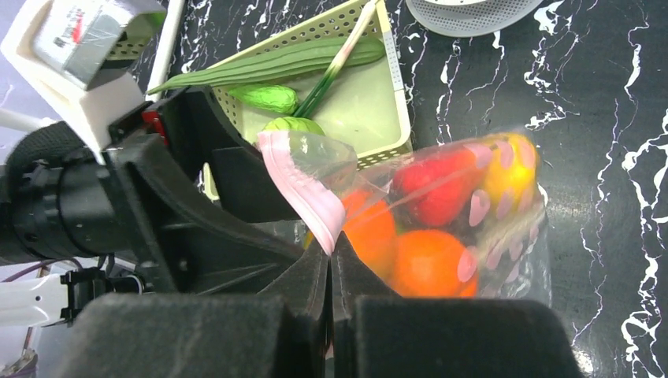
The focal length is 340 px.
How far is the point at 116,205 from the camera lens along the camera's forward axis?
0.475 ft

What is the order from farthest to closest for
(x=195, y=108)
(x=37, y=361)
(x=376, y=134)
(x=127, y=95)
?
1. (x=37, y=361)
2. (x=376, y=134)
3. (x=195, y=108)
4. (x=127, y=95)

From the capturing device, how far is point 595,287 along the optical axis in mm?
348

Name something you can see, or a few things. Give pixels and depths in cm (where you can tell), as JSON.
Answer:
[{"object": "pale-green basket", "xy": [370, 102], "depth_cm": 48.4}, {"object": "zipper", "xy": [303, 184]}, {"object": "cucumber", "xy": [272, 96], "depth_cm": 50.2}, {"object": "long leek", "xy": [337, 63], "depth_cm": 46.2}]

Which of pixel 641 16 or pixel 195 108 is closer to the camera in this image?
pixel 195 108

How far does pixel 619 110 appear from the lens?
14.30 inches

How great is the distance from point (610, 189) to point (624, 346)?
0.514 feet

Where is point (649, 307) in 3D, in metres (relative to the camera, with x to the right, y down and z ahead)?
(0.306, 0.112, 0.328)

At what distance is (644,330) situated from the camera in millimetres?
327

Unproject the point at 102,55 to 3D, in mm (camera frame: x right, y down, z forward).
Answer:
(-93, -55, 135)

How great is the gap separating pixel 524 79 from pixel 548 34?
6.1cm

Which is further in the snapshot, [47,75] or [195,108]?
[195,108]

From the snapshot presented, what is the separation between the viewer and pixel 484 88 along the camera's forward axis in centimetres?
42.6

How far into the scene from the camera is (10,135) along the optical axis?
2.202 ft

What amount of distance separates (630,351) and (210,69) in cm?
60.2

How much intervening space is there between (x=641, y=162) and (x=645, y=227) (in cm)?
6.7

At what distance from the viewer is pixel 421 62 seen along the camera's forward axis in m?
0.466

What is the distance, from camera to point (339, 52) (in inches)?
17.94
